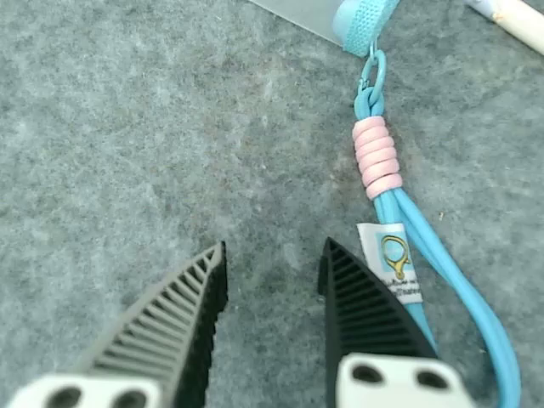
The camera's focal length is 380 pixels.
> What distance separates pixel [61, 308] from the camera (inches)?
5.5
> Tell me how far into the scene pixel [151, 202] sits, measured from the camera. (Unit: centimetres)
15.2
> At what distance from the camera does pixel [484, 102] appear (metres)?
0.167
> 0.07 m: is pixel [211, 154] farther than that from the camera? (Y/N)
Y.
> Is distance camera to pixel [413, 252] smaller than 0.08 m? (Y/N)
N.
